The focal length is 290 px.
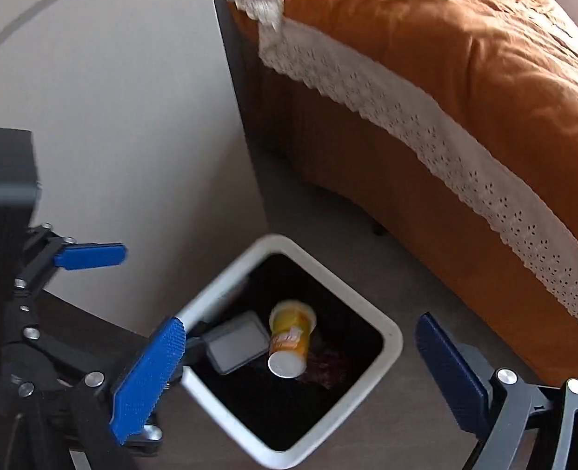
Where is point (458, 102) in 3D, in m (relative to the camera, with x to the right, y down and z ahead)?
(0.176, -0.140, 0.240)

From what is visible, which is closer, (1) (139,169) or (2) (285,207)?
(1) (139,169)

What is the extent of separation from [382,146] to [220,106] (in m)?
0.229

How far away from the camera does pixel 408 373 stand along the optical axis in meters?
0.518

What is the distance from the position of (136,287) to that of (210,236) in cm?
14.5

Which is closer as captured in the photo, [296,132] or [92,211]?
[92,211]

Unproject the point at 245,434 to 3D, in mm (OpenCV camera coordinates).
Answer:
(-46, 202, 238)

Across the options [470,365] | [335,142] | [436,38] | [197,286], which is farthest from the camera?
[197,286]

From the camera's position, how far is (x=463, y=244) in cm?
36.7

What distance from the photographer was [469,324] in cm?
54.0

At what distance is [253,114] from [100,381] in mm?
648

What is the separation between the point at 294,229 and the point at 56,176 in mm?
555

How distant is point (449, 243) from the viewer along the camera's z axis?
0.395 metres

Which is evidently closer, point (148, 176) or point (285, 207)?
point (148, 176)

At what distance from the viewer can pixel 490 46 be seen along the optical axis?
19.6 cm

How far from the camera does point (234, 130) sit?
33.5 cm

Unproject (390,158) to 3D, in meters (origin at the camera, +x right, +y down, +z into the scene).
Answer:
(0.146, -0.110, 0.384)

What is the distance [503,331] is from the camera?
388mm

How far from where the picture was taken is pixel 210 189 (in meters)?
0.376

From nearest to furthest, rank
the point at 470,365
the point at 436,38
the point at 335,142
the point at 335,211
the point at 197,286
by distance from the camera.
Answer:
1. the point at 470,365
2. the point at 436,38
3. the point at 335,142
4. the point at 197,286
5. the point at 335,211

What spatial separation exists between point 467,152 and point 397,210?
0.678 feet

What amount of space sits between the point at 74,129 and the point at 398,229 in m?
0.510

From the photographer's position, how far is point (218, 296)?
32.1 centimetres
